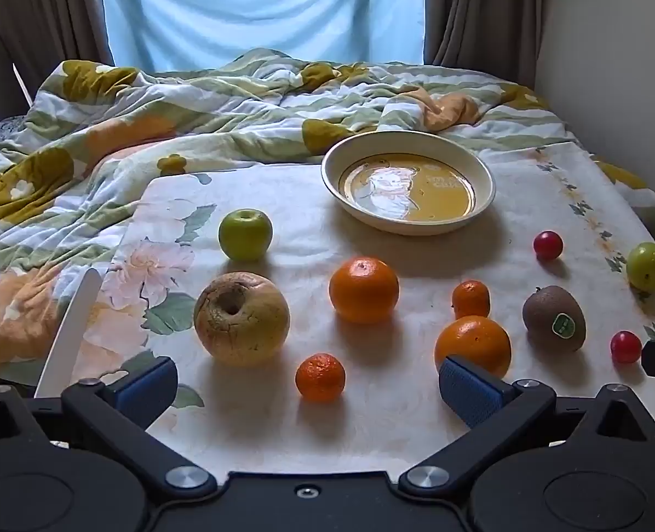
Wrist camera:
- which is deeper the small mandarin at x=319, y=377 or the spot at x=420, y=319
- The spot at x=420, y=319.
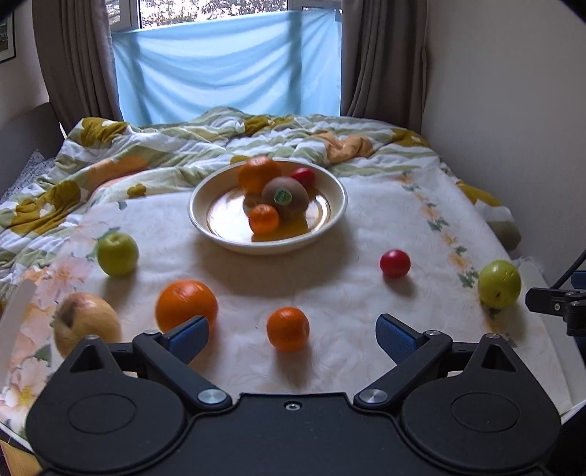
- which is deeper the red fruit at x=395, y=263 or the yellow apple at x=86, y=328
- The red fruit.
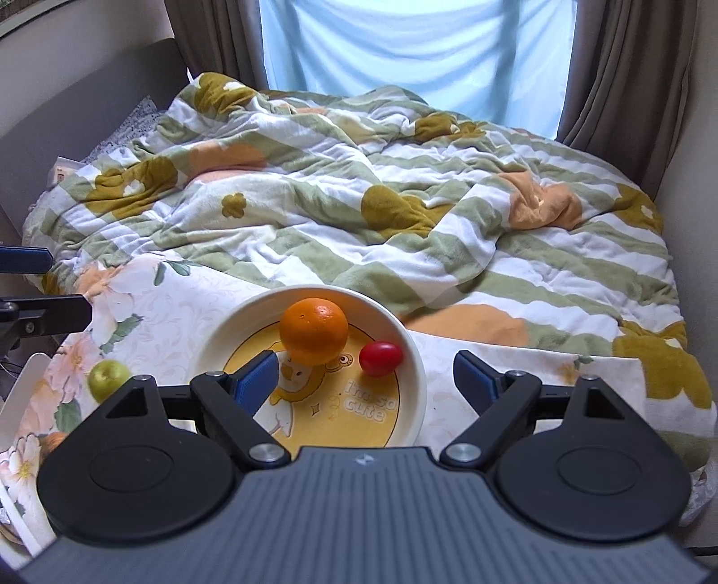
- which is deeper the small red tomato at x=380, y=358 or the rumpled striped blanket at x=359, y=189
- The rumpled striped blanket.
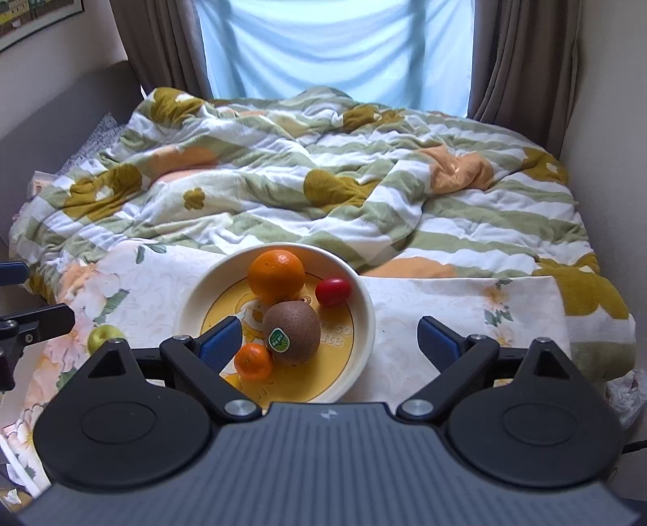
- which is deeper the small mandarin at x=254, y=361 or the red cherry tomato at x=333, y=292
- The red cherry tomato.
